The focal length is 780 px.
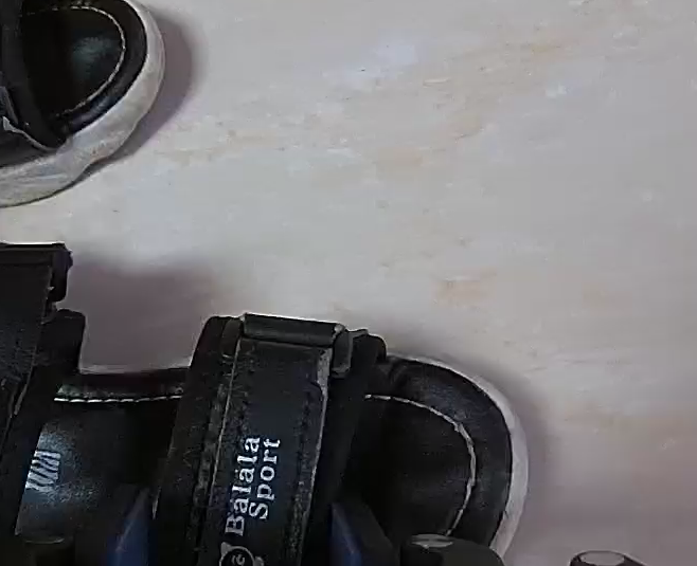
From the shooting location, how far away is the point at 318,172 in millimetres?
234

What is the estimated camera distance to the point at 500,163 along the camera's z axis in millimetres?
221

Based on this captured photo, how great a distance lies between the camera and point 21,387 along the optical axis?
137 mm

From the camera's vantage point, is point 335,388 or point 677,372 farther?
point 677,372

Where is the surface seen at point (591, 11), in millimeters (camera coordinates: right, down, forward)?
(80, -87, 234)

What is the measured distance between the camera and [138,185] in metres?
0.25

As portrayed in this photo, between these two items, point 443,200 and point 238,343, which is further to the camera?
point 443,200

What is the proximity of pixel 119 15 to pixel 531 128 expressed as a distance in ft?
0.45

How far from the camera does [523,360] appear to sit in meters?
0.20

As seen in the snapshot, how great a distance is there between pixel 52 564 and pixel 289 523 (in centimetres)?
4.7

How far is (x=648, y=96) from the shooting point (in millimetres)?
218

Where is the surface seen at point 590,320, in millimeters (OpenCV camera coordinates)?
(64, 9, 199)

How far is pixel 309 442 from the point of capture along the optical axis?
13.1 centimetres

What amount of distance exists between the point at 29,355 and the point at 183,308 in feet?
0.29

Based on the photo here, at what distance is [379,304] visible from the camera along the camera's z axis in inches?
8.43

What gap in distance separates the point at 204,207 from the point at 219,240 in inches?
0.51

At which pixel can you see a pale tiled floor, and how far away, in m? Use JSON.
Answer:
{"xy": [578, 83], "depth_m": 0.225}

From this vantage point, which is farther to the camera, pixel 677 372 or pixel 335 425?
pixel 677 372
